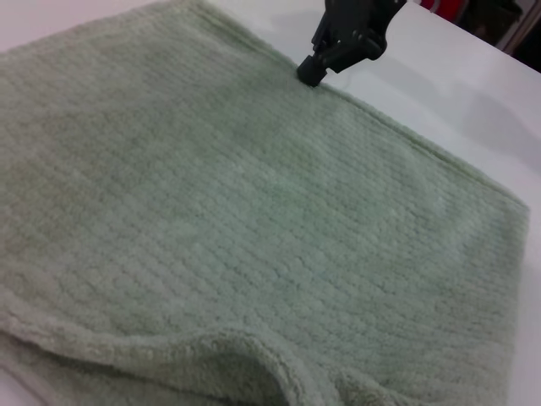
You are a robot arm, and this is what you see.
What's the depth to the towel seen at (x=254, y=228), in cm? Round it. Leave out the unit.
32

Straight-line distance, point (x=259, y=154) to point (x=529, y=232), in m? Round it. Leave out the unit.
0.23

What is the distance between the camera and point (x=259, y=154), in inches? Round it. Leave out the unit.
15

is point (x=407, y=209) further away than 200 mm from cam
yes

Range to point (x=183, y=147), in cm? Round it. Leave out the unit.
35

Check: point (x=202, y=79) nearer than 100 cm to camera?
yes

